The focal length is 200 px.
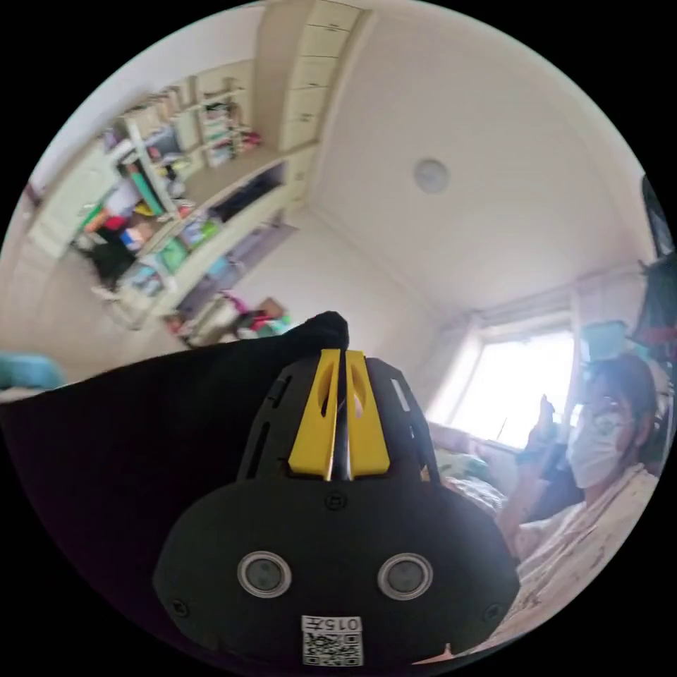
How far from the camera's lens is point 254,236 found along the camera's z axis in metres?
2.860

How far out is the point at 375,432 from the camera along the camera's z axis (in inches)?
2.79

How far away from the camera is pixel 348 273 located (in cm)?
322.8

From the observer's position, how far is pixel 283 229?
3.036 meters

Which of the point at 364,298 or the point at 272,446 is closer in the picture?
the point at 272,446

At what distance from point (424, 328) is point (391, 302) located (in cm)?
78.6

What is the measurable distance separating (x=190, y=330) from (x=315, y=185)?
295.5 centimetres

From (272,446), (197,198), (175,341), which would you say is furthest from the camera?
(175,341)

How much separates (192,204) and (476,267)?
3.414m

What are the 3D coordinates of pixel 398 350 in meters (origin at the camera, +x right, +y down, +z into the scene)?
(0.956, 0.091, 3.233)

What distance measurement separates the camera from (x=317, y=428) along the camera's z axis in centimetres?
7.3

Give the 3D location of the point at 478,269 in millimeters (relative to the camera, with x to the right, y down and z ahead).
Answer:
(1745, -961, 2070)

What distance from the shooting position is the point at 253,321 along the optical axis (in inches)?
101.90

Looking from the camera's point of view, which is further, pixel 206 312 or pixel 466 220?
pixel 206 312

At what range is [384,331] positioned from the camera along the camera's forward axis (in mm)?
3207

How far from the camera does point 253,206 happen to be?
7.319 ft

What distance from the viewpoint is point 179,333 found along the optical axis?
7.253 feet

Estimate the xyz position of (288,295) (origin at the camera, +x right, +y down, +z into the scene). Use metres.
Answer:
(-0.823, -0.763, 2.998)

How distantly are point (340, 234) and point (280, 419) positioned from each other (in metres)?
3.793

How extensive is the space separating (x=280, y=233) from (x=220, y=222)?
1.197 metres

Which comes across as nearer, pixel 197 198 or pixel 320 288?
pixel 197 198

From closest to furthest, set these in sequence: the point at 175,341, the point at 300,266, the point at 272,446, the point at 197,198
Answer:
1. the point at 272,446
2. the point at 197,198
3. the point at 175,341
4. the point at 300,266

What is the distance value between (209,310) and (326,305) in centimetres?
175.9
